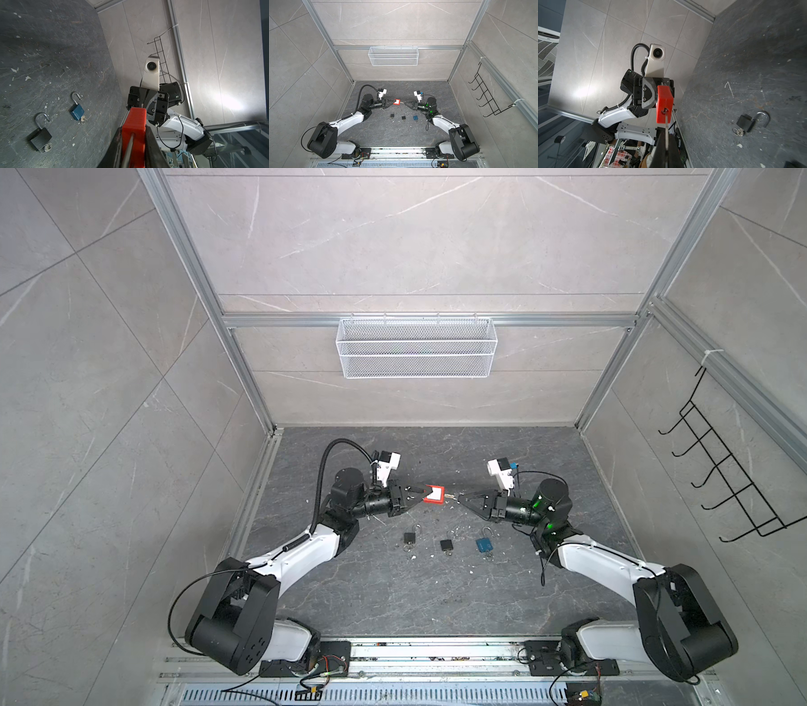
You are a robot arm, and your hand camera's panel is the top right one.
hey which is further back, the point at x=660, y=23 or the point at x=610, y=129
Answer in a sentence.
Between the point at x=660, y=23 and the point at x=610, y=129, the more distant from the lens is the point at x=660, y=23.
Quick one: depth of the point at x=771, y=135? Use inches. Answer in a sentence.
Seen from the camera, the point at x=771, y=135 lies at a depth of 8 inches.
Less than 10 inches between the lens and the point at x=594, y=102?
no
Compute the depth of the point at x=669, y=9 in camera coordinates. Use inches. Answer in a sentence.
From where the picture was taken, the point at x=669, y=9 is about 26 inches away.
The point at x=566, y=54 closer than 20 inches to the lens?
no
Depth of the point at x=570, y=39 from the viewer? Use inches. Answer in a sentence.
In camera coordinates, the point at x=570, y=39 has a depth of 25 inches.
